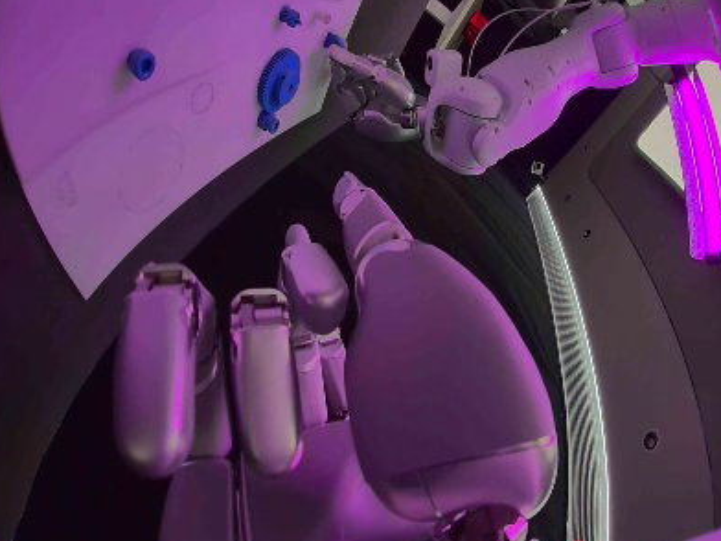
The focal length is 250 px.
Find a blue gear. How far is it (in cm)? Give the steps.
Location: (280, 81)
Endpoints: (267, 111), (293, 50)
Apparent size = √((293 - 267)² + (111 - 50)²) = 66 px
Actual size ≈ 6.0 cm
Distance from the camera = focal length × actual size / apparent size = 250 × 6.0 / 66 = 22.7 cm
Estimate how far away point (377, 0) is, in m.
0.305
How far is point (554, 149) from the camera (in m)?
2.384
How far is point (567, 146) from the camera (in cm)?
231.1
